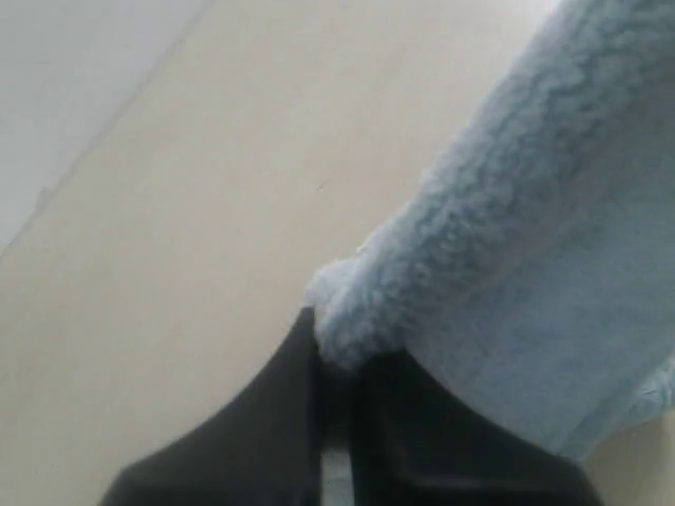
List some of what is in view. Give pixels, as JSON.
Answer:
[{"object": "fluffy towel", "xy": [507, 242]}]

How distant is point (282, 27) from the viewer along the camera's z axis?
1.902 ft

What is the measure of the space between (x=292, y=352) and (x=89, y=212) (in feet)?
1.523

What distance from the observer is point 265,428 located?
67mm

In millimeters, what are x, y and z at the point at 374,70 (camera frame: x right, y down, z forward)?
(40, -159, 521)

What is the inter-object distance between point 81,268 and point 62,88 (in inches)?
6.17

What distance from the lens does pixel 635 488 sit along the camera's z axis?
309mm

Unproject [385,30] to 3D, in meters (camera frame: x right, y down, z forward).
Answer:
(0.053, -0.209, 0.548)

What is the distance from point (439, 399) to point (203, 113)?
504 millimetres

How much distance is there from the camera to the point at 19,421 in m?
0.402

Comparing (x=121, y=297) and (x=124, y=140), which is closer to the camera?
(x=121, y=297)

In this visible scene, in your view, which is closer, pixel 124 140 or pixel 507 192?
pixel 507 192

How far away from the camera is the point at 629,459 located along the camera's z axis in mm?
317

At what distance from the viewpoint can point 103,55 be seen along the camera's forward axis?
1.561 ft

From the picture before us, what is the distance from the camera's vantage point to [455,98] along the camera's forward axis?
483mm

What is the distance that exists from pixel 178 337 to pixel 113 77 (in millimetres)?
259

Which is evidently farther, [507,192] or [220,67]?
[220,67]

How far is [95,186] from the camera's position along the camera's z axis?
0.511 meters
